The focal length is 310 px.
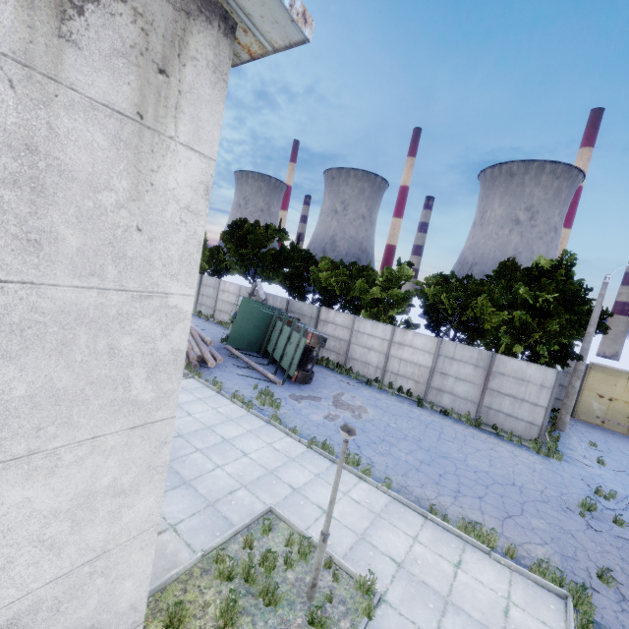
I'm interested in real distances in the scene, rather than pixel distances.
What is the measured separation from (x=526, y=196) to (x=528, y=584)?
93263 mm

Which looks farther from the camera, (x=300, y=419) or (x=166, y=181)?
(x=300, y=419)

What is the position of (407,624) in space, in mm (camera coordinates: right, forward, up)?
(1673, 5664, -5584)

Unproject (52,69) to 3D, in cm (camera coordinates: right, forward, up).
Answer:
(-174, 209, 163)

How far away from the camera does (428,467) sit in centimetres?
1112

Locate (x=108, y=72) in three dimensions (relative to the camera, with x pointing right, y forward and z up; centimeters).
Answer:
(-152, 232, 179)

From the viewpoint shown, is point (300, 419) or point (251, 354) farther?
point (251, 354)

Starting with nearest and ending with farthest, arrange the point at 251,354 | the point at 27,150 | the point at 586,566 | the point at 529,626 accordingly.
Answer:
the point at 27,150 → the point at 529,626 → the point at 586,566 → the point at 251,354

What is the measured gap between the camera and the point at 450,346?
1767 centimetres

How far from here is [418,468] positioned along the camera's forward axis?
10914 mm

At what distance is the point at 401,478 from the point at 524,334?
11.8 meters

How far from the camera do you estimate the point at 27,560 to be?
264 cm

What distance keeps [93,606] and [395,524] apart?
691 cm

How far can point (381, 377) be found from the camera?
1969 cm

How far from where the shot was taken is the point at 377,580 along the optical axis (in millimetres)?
6406

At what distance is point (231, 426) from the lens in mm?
11188

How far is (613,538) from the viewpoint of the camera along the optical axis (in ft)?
30.5

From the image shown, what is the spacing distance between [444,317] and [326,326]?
8.01 metres

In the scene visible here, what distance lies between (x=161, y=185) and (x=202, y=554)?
21.9ft

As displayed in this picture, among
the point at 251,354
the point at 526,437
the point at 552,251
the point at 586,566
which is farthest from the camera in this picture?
the point at 552,251

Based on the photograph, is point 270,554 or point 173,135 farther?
point 270,554

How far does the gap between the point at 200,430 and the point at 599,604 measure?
10931 millimetres

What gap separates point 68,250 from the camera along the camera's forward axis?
2379mm
